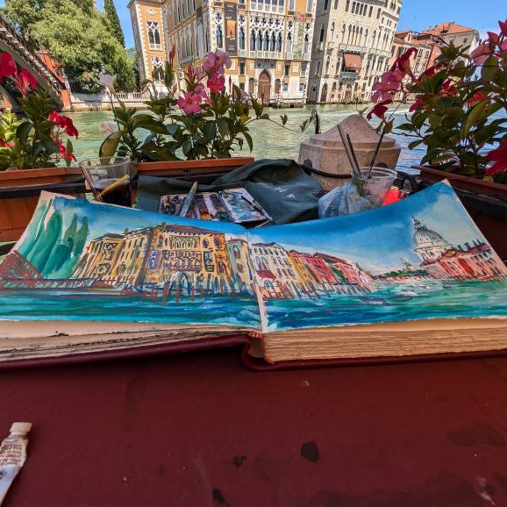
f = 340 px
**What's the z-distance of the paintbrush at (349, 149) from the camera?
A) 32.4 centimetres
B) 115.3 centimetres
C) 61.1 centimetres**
C

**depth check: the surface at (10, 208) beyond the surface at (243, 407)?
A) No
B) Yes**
B

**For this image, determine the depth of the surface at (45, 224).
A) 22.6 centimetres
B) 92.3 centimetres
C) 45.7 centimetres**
C

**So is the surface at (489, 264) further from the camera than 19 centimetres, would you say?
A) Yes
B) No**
A

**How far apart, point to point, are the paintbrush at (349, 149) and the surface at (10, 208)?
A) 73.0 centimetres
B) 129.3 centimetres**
A

